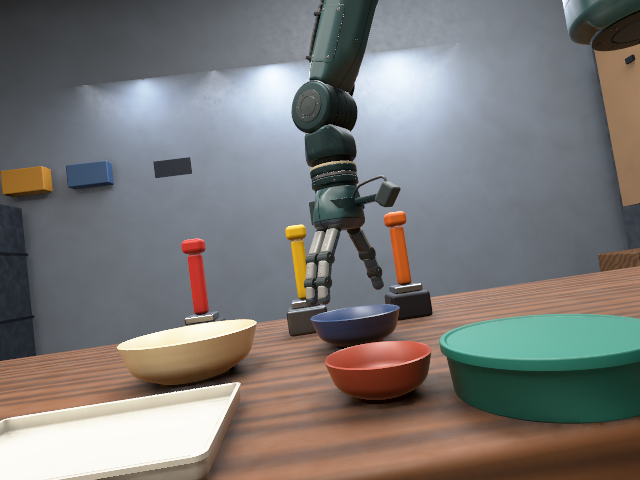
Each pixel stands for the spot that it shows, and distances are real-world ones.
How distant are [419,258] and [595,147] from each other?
173.0 centimetres

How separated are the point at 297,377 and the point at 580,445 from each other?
32.3 centimetres

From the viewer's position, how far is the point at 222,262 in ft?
10.14

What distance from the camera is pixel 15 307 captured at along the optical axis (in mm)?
2776

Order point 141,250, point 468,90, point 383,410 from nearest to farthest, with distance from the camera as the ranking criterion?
1. point 383,410
2. point 141,250
3. point 468,90

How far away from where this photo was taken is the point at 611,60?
118.50 inches

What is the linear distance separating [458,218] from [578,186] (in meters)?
1.03

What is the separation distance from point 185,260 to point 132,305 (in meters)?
0.51

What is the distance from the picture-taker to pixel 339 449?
30.9 centimetres

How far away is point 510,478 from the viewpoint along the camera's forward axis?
278 mm

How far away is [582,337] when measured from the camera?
13.65 inches

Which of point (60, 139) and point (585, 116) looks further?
point (585, 116)

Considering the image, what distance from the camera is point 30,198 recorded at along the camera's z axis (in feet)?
9.98

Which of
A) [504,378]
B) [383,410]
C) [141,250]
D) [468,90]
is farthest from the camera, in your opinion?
[468,90]

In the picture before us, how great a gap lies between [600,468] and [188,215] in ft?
10.11

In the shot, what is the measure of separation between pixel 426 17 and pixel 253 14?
1.40 m

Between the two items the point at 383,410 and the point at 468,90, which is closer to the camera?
the point at 383,410

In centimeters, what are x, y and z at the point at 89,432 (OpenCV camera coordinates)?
(-23.5, 19.6, 41.5)

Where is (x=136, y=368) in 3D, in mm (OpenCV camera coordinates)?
(-242, 169, 535)

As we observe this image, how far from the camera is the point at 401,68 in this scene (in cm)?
326.8

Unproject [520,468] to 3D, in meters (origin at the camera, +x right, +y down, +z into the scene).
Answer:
(0.138, 0.157, 0.279)

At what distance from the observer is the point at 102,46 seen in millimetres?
3147

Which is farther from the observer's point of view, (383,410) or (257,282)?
(257,282)
